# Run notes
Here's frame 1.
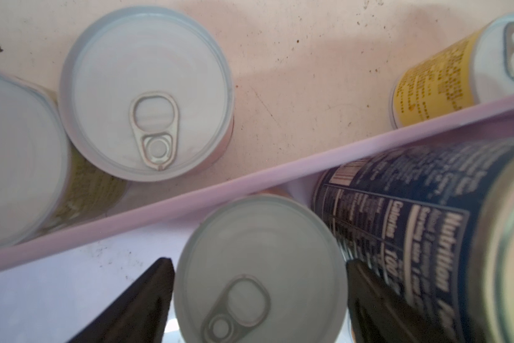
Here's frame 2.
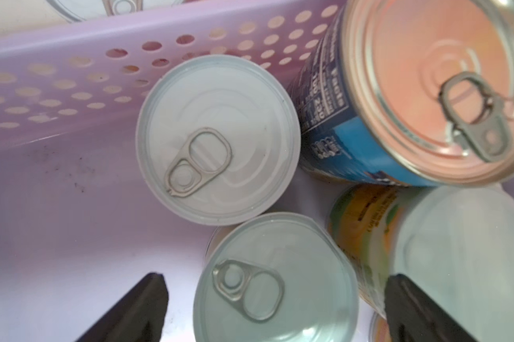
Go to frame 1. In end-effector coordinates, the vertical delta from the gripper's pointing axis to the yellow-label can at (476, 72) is 73mm up.
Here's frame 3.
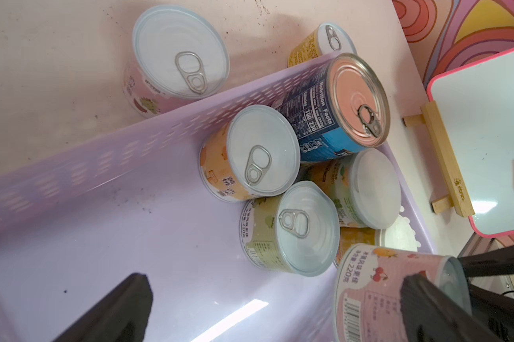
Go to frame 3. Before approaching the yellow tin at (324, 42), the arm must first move 59mm to the right and 42mm up.
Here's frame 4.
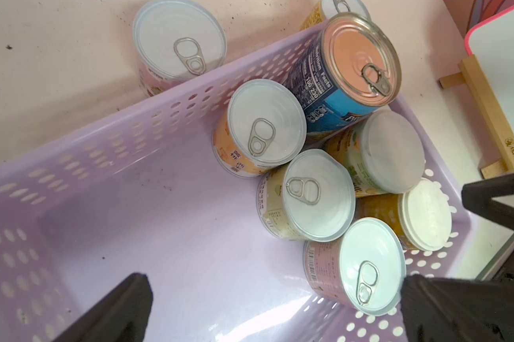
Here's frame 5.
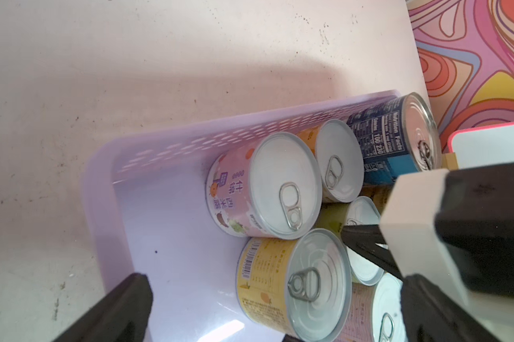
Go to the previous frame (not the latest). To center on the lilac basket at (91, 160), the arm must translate left.
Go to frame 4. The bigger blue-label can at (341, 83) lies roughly 159mm from the fingertips.
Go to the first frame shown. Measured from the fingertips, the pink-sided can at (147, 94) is 90mm away.
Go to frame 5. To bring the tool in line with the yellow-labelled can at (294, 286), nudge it right.
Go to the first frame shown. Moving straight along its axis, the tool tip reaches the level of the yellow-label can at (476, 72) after 61mm.
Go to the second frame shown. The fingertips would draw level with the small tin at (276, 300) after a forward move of 13mm.
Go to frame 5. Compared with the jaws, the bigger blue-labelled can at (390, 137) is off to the right.
